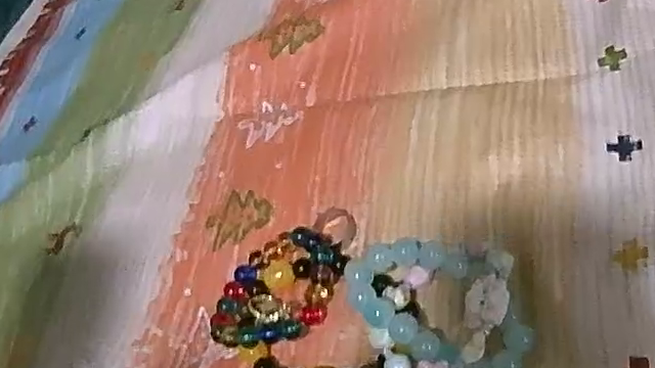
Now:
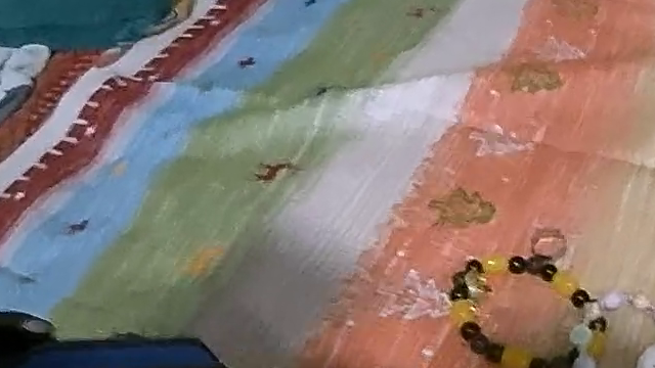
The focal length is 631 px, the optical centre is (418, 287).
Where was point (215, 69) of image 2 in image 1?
[3, 143]
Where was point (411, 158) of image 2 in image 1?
[184, 175]
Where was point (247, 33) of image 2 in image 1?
[27, 91]
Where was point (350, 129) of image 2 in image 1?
[121, 164]
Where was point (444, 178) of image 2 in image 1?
[217, 186]
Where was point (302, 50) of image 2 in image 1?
[75, 90]
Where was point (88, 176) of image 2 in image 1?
out of view
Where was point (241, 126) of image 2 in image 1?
[24, 199]
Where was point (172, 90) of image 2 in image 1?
out of view
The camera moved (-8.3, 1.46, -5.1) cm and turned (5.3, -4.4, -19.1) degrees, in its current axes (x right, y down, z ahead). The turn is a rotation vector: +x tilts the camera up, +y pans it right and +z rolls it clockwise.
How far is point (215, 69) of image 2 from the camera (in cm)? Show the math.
Same point in image 1: (3, 143)
Lens distortion: too large to triangulate
Depth ~ 54.7 cm
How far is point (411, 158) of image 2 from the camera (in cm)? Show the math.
Same point in image 1: (184, 175)
Lens distortion: too large to triangulate
Depth ~ 41.1 cm
